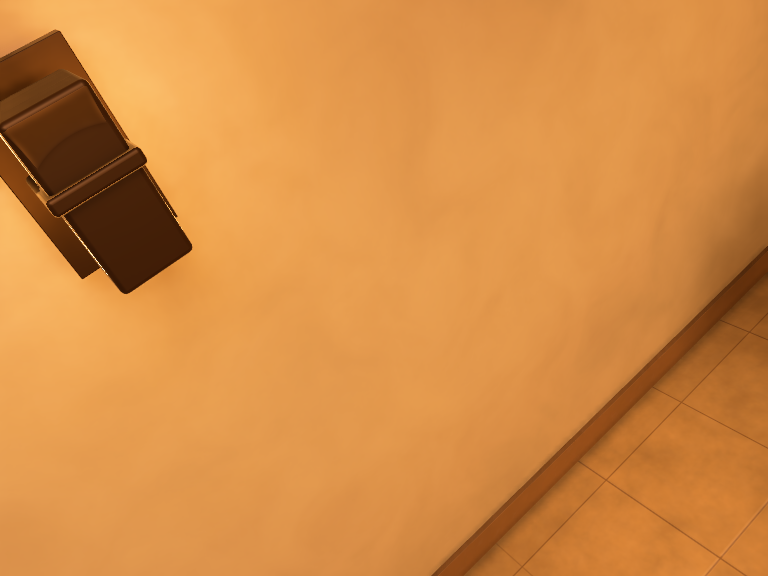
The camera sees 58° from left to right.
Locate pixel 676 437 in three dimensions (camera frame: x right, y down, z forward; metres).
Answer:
(1.094, 0.559, 2.584)

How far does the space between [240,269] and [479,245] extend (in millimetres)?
717

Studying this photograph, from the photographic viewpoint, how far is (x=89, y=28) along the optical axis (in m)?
1.167

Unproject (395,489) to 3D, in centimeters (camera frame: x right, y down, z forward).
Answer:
(3.5, 60.9, 208.9)

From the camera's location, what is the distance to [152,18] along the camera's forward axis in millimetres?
1219

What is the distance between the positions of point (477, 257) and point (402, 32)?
665 mm

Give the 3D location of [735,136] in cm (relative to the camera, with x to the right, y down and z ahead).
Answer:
(127.6, -55.0, 250.8)

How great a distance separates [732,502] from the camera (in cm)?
233.8

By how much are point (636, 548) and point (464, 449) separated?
701mm

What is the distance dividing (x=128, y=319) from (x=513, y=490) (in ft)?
5.284

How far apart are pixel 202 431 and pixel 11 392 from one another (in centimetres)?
42.8

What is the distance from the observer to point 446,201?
178.9 cm

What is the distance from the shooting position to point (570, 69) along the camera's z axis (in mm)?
1882

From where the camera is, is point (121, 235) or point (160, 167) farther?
point (160, 167)

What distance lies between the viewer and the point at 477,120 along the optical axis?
175.1 cm

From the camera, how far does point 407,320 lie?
6.105ft

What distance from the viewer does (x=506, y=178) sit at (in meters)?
1.888

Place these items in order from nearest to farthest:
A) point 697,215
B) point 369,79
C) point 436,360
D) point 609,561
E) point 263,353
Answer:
point 369,79 < point 263,353 < point 436,360 < point 609,561 < point 697,215

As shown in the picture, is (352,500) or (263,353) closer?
(263,353)

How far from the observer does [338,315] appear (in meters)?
1.713

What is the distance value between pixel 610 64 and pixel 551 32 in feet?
0.912

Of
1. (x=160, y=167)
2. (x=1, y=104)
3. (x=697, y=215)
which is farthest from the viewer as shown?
(x=697, y=215)

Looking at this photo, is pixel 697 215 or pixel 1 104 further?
pixel 697 215
